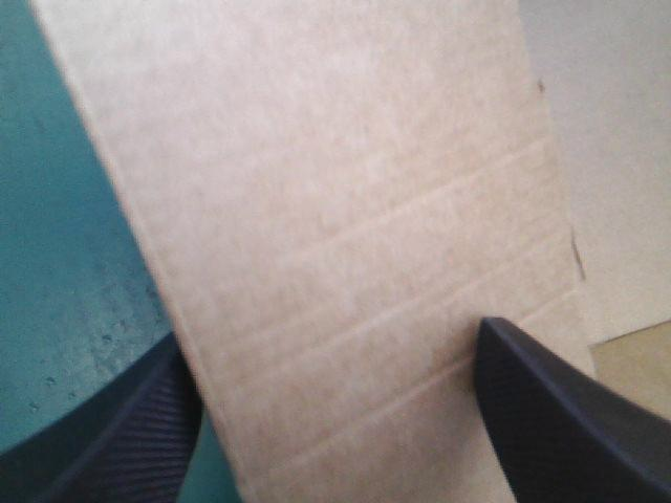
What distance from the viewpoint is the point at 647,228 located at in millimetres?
207

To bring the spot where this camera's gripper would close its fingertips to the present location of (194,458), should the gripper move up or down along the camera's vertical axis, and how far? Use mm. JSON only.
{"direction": "down", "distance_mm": 63}

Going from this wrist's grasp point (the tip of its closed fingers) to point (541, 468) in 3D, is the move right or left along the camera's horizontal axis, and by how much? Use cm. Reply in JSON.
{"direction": "right", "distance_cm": 3.4}

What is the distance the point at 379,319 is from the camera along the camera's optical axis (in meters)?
0.111

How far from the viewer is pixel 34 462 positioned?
6.9 cm

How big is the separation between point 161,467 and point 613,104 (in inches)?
7.99

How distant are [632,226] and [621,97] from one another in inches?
2.02

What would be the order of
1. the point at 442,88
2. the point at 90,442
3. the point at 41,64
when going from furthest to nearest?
1. the point at 41,64
2. the point at 442,88
3. the point at 90,442

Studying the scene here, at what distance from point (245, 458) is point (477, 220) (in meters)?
0.072

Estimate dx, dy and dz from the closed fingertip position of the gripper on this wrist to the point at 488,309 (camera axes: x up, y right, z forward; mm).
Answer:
(11, 36, 4)

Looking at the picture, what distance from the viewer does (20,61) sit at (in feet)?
0.672

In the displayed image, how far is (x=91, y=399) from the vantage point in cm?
8.7

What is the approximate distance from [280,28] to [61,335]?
17.0cm

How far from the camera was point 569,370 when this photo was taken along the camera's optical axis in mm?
92

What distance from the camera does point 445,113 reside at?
0.388 ft

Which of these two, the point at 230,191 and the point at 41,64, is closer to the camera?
the point at 230,191

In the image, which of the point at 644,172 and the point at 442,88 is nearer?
the point at 442,88

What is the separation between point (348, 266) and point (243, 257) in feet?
0.074

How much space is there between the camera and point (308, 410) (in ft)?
0.342

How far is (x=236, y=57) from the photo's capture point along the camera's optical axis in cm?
9.7

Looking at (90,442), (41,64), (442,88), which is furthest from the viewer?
(41,64)

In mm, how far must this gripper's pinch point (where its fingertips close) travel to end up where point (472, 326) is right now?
33

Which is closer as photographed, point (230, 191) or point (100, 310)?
point (230, 191)

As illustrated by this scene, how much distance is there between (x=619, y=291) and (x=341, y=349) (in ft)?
0.497

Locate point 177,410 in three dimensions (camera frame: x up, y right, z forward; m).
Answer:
(-0.036, -0.030, 0.103)

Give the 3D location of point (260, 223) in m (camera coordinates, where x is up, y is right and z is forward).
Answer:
(0.000, -0.014, 0.099)

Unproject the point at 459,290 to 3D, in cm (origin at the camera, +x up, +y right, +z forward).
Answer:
(-1.5, 3.0, 12.1)
